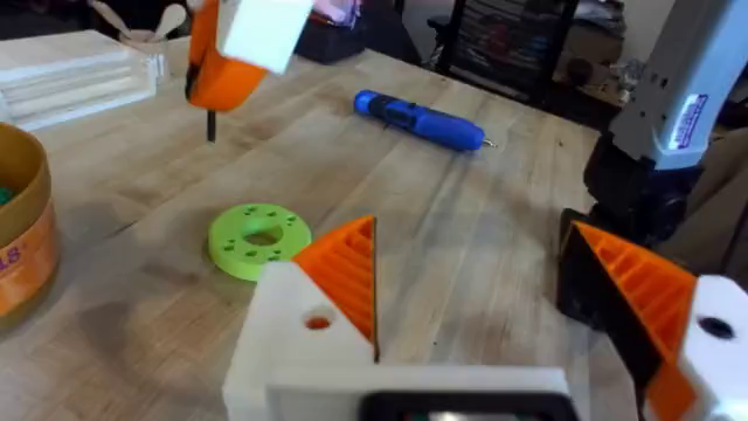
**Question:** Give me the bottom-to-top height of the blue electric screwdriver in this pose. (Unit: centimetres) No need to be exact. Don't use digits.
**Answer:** Four centimetres.

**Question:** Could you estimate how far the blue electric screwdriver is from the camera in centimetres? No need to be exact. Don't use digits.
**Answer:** Sixty-four centimetres.

